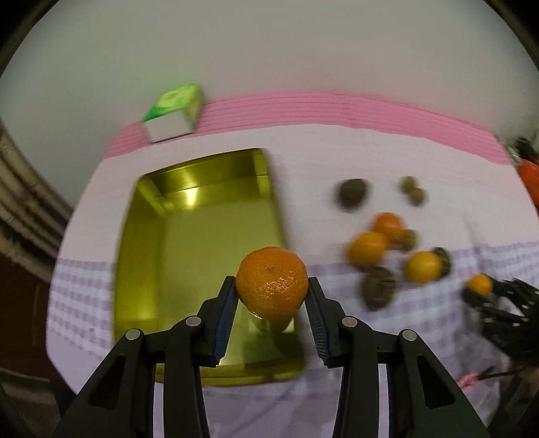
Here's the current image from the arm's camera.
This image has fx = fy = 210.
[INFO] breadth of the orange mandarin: 40 mm.
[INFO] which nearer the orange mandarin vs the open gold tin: The orange mandarin.
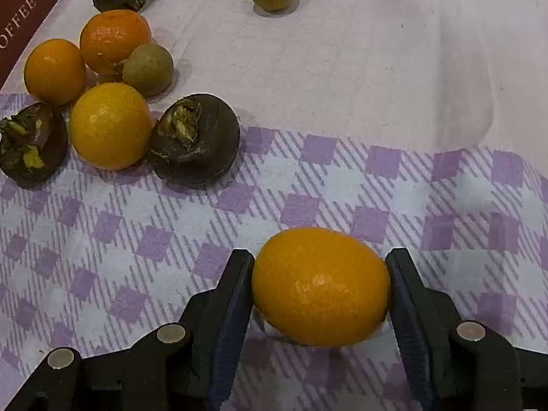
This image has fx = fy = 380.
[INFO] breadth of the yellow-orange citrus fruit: 39 mm.
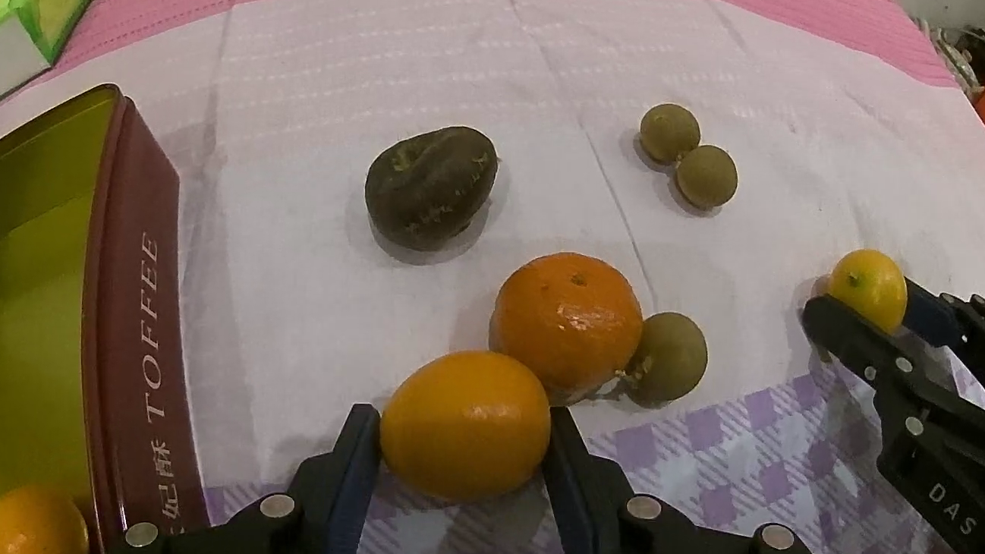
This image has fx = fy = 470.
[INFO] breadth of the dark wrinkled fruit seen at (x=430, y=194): 39 mm.
